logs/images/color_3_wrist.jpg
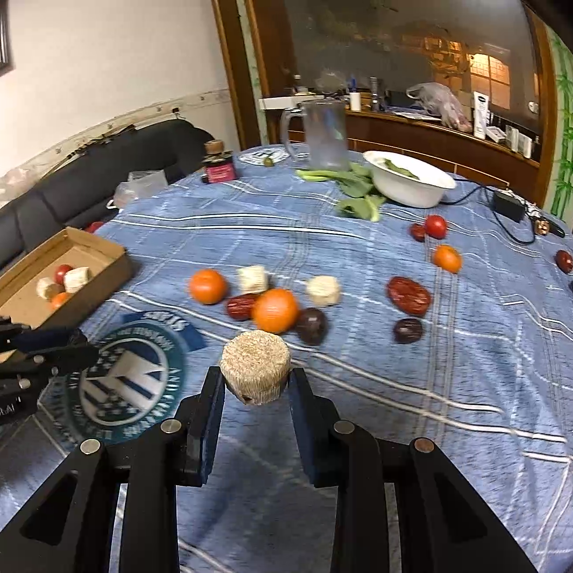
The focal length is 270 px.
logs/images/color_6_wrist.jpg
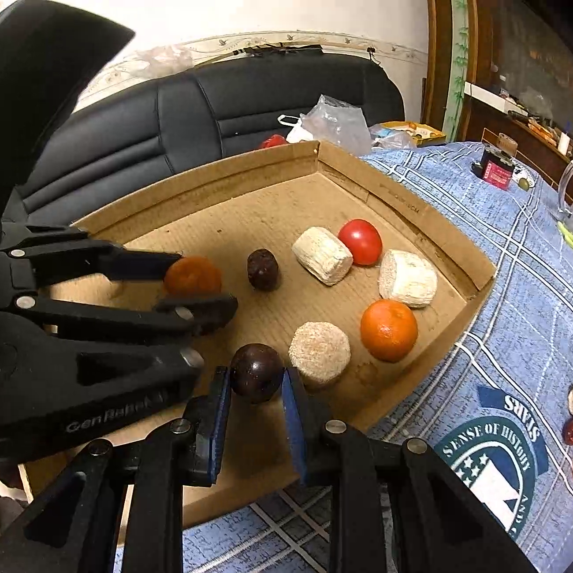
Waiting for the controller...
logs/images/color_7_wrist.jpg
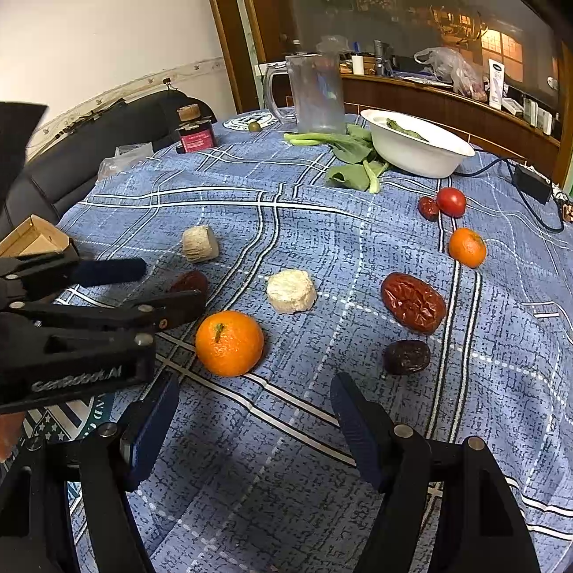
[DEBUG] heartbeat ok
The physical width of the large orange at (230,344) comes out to four centimetres.
